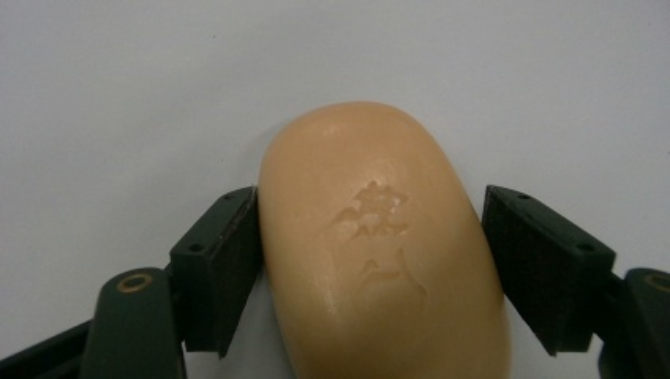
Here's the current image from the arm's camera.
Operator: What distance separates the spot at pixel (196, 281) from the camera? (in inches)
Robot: 2.5 inches.
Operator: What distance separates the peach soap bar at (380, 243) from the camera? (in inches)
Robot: 2.8 inches.
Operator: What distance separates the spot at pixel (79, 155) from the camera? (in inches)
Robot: 4.5 inches.
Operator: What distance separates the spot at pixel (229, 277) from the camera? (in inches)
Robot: 2.8 inches.
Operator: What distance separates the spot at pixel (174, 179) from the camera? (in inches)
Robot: 4.4 inches.
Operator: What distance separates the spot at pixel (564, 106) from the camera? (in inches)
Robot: 5.0 inches.
